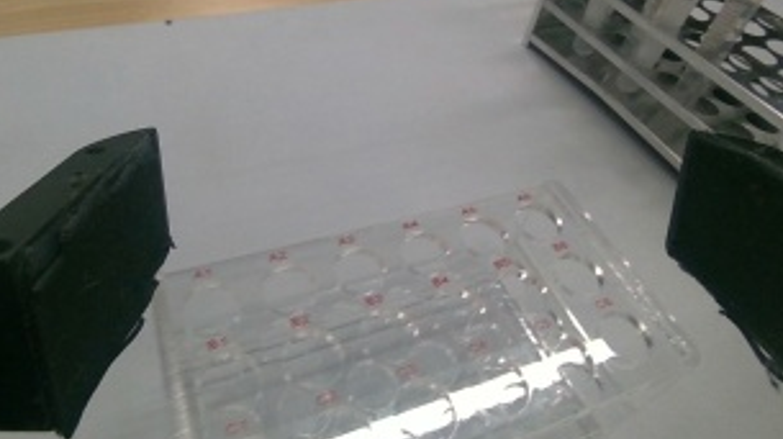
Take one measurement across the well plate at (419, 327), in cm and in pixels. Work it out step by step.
Actual span ~ 15.3 cm
Edges: (177, 411), (654, 298)
Span in pixels = sqrt((654 - 177)**2 + (411 - 298)**2) = 490 px
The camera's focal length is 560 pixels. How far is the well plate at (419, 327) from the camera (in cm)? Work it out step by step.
Depth = focal length * actual span / span in pixels = 560 * 15.3 / 490 = 17.5 cm
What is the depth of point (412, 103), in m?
0.360
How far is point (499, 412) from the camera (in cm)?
15.7
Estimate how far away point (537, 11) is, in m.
0.405
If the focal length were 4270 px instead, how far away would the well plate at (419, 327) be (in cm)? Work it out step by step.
Depth = focal length * actual span / span in pixels = 4270 * 15.3 / 490 = 133.3 cm
